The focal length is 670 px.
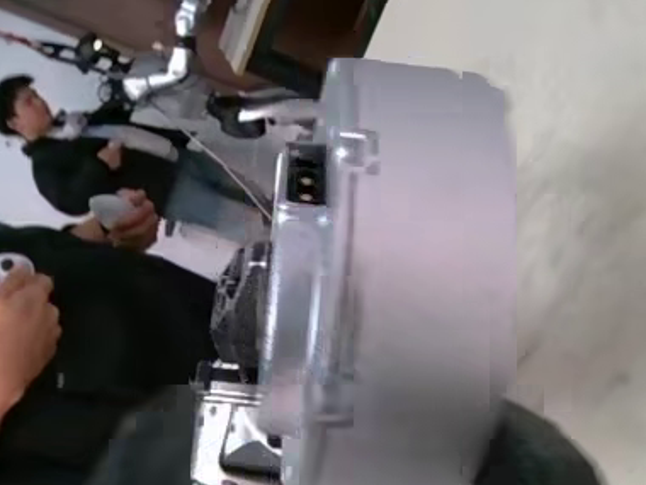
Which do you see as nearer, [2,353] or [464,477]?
[464,477]

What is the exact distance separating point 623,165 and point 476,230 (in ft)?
0.695

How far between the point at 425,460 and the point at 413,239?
1.06 inches

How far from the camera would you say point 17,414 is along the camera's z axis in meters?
0.568

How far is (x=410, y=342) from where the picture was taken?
0.270 feet

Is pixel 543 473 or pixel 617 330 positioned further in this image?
pixel 617 330

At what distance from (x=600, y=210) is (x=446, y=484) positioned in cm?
21.7

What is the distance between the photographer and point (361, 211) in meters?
0.080

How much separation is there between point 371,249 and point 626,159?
8.69 inches

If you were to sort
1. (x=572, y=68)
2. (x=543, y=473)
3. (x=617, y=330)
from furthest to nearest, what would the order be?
(x=572, y=68), (x=617, y=330), (x=543, y=473)

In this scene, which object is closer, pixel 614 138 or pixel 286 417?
pixel 286 417

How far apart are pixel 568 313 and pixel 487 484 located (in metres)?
0.208

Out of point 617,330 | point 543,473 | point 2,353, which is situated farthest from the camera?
point 2,353

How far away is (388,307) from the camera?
0.083 metres

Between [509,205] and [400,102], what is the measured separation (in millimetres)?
18

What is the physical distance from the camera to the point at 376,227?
0.268 feet

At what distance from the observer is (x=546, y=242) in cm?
29.9

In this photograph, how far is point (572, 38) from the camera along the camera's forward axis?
1.099 feet

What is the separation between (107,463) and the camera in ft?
0.240

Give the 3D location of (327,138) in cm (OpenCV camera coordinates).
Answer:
(0.0, -1.2, 8.4)

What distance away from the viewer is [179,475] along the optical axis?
0.239 ft

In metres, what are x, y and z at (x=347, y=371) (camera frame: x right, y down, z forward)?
(0.003, 0.016, 0.082)

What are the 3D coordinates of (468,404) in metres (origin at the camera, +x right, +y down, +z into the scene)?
(0.017, 0.019, 0.080)
